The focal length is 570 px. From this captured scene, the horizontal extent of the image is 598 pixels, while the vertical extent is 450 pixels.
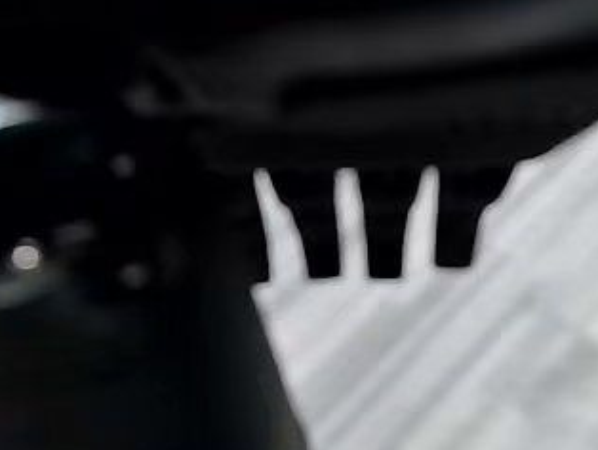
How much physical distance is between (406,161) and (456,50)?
0.026m

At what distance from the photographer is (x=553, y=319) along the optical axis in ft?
2.543

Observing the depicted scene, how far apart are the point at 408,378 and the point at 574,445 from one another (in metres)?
0.235

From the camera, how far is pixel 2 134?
60mm

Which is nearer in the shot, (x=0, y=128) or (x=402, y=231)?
(x=0, y=128)

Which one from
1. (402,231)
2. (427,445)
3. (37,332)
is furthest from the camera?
(427,445)

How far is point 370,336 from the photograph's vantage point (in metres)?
0.810

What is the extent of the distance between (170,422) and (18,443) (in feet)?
0.046

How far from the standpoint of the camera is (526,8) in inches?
1.99

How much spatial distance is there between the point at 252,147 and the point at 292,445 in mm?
40

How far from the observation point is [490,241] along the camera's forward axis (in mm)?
848

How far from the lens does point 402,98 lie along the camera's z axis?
0.199ft

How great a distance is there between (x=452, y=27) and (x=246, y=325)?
4.0 centimetres

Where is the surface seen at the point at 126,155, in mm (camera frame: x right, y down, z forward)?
(-17, -7, 62)

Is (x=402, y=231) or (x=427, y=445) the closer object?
(x=402, y=231)

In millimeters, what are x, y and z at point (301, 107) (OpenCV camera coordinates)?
(0, -12, 62)

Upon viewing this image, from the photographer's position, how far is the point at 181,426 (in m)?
0.062

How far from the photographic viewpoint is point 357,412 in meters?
0.764

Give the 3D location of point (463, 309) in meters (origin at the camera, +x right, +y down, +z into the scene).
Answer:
(0.239, 0.123, 0.804)

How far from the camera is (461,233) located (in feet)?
0.520

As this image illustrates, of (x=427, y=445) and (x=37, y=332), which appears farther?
(x=427, y=445)

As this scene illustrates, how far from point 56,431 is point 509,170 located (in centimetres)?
11.6

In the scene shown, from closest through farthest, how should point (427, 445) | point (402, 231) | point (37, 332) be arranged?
point (37, 332), point (402, 231), point (427, 445)
